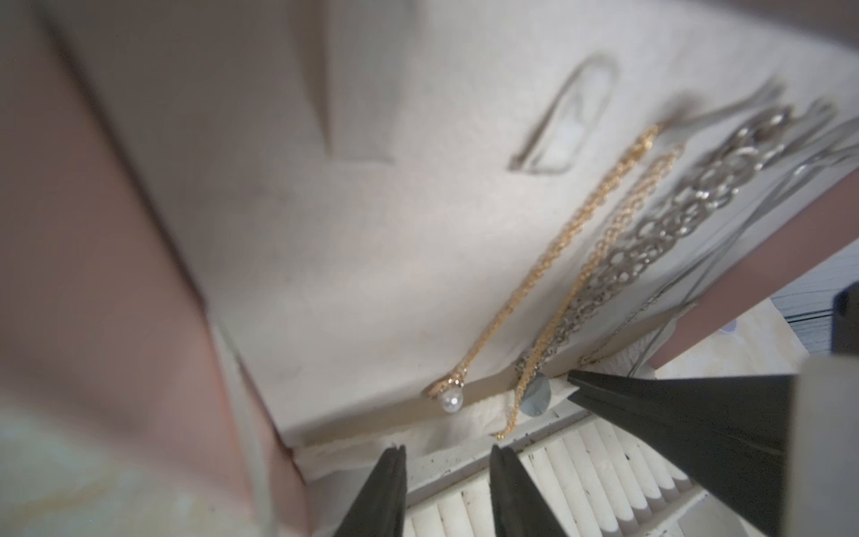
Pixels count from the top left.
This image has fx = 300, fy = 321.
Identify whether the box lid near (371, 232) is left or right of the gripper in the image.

I'm going with left.

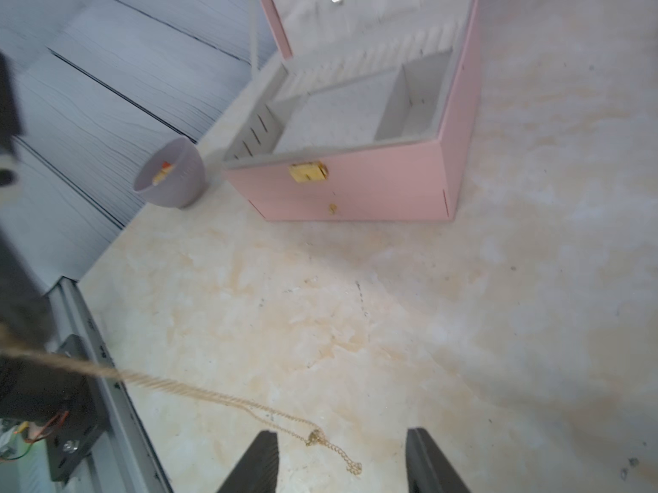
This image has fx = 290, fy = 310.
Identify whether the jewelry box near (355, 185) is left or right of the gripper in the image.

I'm going with right.

